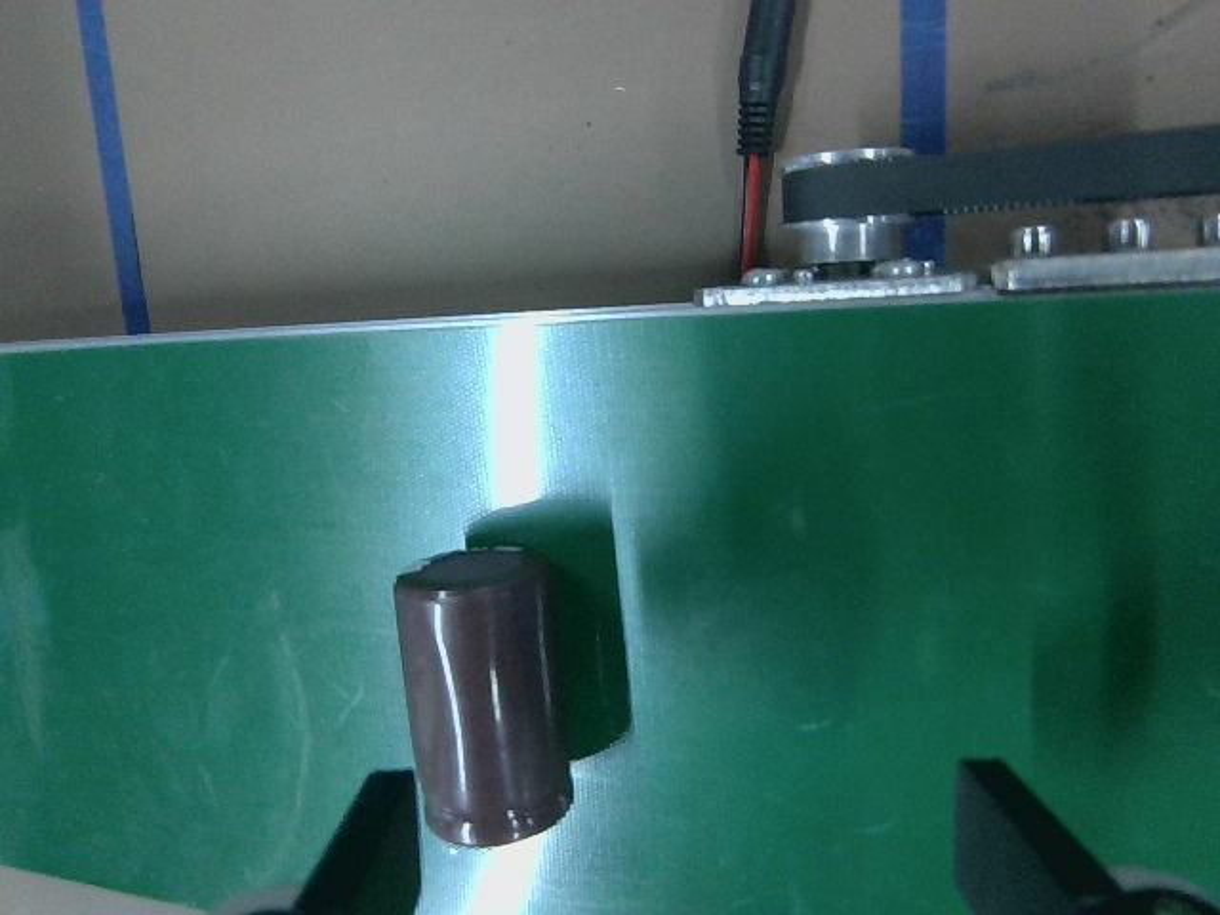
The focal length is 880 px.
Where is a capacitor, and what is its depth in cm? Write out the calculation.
Position in the image: (492, 771)
Edges: (465, 552), (501, 843)
Apparent span = sqrt((501 - 465)**2 + (843 - 552)**2) = 293 px
True span ~ 5.6 cm
Distance = focal length * true span / apparent span = 880 * 5.6 / 293 = 16.8 cm
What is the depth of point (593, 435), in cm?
17.6
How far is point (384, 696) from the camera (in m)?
0.204
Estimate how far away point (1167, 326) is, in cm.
14.1
